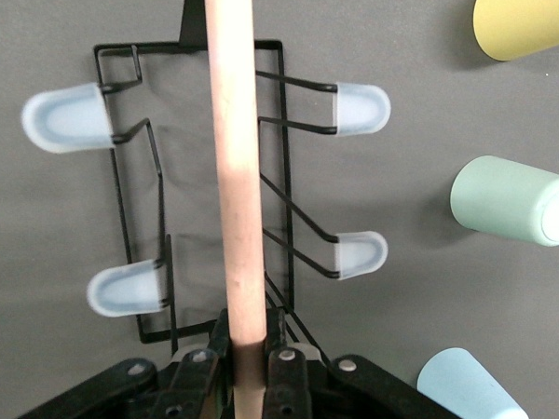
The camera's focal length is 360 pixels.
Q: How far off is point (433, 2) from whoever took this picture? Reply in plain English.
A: About 0.310 m.
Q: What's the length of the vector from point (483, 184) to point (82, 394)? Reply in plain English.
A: Roughly 0.343 m.
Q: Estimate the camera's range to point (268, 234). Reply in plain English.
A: 0.318 m or so.
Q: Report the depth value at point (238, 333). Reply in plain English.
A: About 0.129 m from the camera.
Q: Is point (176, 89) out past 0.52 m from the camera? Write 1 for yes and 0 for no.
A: 0
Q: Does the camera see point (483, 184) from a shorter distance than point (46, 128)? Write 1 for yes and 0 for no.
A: 0
